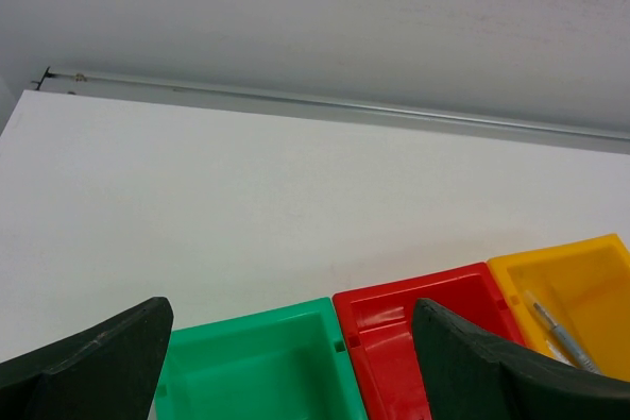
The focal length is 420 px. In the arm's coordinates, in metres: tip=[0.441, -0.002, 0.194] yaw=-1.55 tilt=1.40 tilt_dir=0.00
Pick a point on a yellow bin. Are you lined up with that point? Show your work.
Yellow bin: pixel (586, 282)
Spot straight below the gripper: (276, 406)
Error right in the picture ≈ 0.257 m
Error up in the picture ≈ 0.094 m
Picture right, in the arm's axes = (cos(yaw), sin(yaw)) = (cos(-1.55), sin(-1.55)) = (0.021, -1.000)
Picture up, in the arm's axes = (-sin(yaw), cos(yaw)) = (1.000, 0.021)
Move = error right × picture right + error up × picture up = 0.257 × (0.021, -1.000) + 0.094 × (1.000, 0.021) = (0.099, -0.255) m
Goal = tip + move = (0.441, -0.002) + (0.099, -0.255) = (0.540, -0.257) m
Distance to move = √(0.099² + (-0.255)²) = 0.274 m
Lined up (within 0.02 m)? 0.274 ≥ 0.02, so no
